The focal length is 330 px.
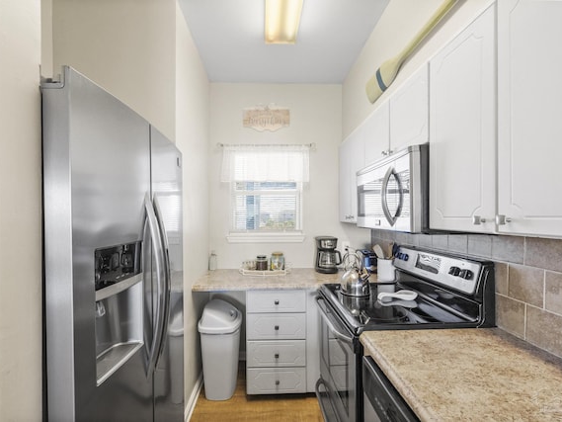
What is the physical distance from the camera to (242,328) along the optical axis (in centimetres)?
311

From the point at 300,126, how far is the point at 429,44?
66.5 inches

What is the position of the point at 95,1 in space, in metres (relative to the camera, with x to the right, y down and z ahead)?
(-1.04, -1.17, 1.79)

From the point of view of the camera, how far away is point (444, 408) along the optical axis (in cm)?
79

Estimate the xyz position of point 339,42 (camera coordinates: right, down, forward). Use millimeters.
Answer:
(443, -1284, 2512)

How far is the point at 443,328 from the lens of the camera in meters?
1.33

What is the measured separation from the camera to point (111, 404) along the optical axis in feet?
3.00

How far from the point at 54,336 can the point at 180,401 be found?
1.07 m

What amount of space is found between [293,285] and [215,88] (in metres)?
2.02

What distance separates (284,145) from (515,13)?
2.35 meters

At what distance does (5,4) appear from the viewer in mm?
657

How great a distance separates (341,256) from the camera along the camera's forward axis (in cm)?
306

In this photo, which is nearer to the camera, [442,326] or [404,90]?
[442,326]

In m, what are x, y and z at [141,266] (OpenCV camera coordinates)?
(-0.49, 0.19, 1.12)

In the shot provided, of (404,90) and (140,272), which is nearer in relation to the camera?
(140,272)

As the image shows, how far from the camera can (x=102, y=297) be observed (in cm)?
89

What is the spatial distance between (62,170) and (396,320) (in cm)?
133

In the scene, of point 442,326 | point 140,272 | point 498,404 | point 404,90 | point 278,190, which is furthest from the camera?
point 278,190

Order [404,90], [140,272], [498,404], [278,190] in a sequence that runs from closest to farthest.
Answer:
[498,404]
[140,272]
[404,90]
[278,190]

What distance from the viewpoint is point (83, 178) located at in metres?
0.79

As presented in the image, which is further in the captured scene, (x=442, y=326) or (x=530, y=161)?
(x=442, y=326)

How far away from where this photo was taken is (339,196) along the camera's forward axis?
3.15m

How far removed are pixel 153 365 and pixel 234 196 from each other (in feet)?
6.92
